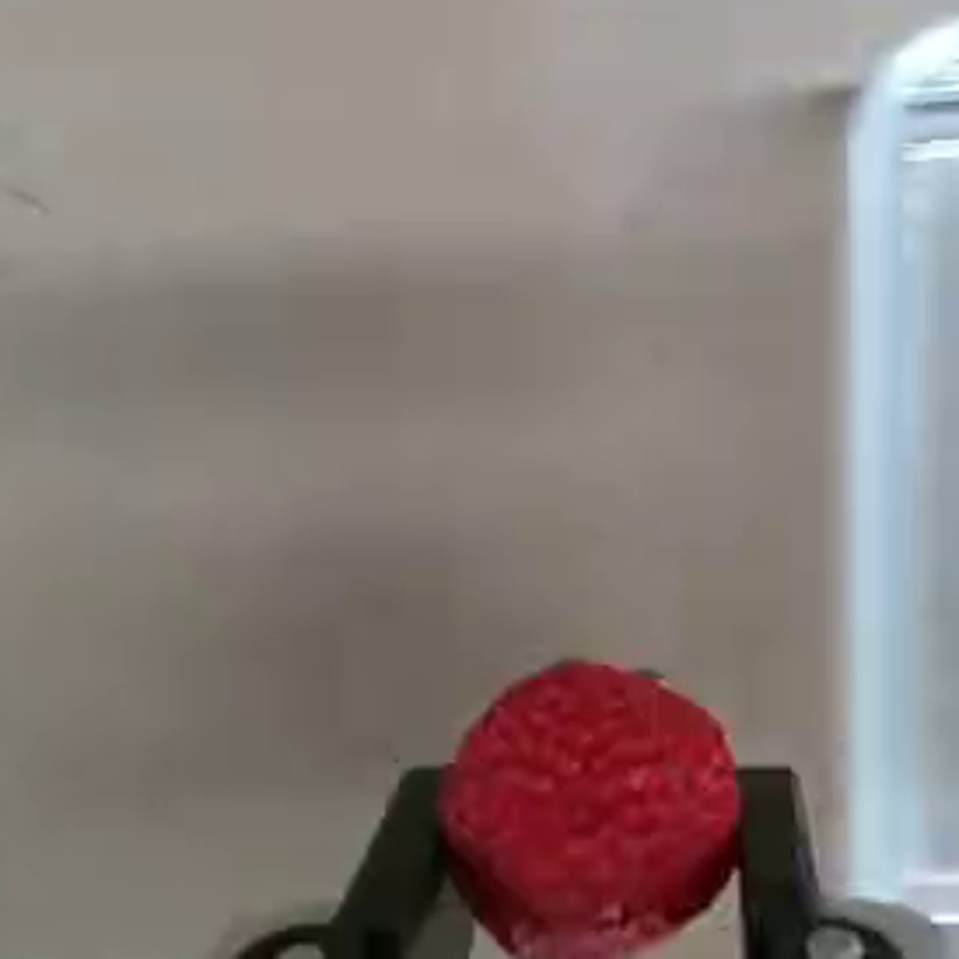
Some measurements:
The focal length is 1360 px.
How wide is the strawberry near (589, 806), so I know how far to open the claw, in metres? around 0.030 metres
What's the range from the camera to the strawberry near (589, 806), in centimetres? around 13.6 centimetres
